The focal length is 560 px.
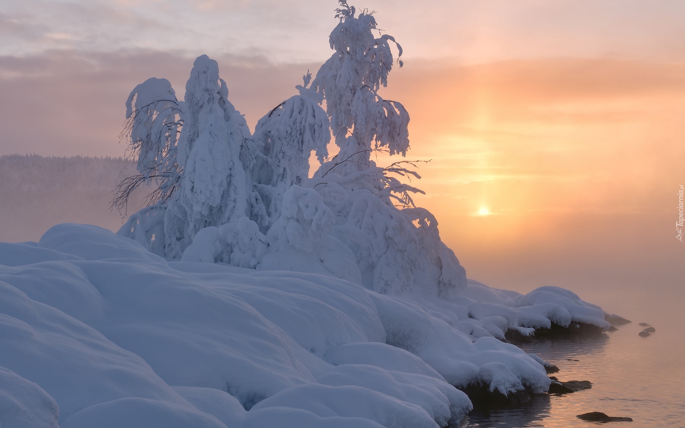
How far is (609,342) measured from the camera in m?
21.9

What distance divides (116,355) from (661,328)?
2609 cm

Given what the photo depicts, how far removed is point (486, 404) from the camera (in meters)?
12.0

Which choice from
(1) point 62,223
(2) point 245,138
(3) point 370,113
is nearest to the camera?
(1) point 62,223

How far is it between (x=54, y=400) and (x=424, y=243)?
19.3 metres

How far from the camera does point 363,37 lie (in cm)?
2603

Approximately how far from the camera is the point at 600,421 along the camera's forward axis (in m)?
11.3

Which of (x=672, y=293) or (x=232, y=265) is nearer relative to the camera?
(x=232, y=265)

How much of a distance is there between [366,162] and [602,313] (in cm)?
1308

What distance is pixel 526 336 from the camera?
2195 centimetres

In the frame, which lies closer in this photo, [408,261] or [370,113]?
[408,261]

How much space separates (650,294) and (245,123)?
37.1 m

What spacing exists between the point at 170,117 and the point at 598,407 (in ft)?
53.5

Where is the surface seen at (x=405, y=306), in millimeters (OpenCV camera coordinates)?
(1587, 2312, 13961)

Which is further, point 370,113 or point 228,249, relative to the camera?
point 370,113

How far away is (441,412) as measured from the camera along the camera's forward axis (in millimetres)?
9242

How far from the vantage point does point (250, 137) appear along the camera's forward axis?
2038 cm

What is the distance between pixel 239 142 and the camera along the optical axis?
1959 cm

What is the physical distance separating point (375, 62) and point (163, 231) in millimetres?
12929

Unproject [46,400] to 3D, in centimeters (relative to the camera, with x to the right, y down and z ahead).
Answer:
(-253, 160, 477)

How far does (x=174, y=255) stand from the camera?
1908 cm

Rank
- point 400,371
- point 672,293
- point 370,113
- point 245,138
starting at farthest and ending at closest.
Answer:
point 672,293
point 370,113
point 245,138
point 400,371

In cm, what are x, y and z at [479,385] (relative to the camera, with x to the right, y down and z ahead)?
(304, 380, 1238)
